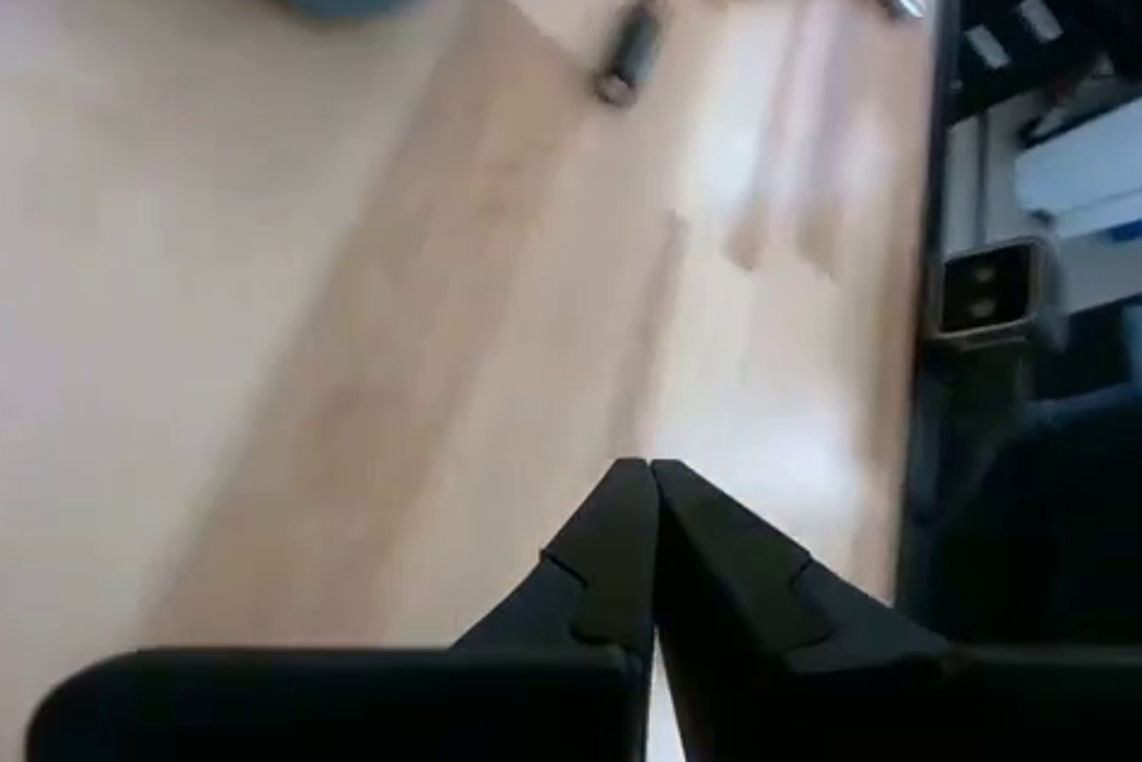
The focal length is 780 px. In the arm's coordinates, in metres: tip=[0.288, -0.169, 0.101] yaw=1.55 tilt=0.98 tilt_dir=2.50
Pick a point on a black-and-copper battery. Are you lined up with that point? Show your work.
Black-and-copper battery: pixel (638, 44)
Spot straight below the gripper: (356, 561)
Gap right in the image ≈ 0.065 m
Gap up in the image ≈ 0.165 m
Image right, in the arm's axes = (cos(yaw), sin(yaw)) = (cos(1.55), sin(1.55)) = (0.021, 1.000)
Image up, in the arm's axes = (-sin(yaw), cos(yaw)) = (-1.000, 0.021)
Move = gap right · image right + gap up · image up = 0.065 · (0.021, 1.000) + 0.165 · (-1.000, 0.021) = (-0.164, 0.068) m
Target = tip + move = (0.288, -0.169) + (-0.164, 0.068) = (0.124, -0.101) m
Length of the move = √((-0.164)² + 0.068²) = 0.178 m
Lined up (within 0.02 m)? 0.178 ≥ 0.02, so no
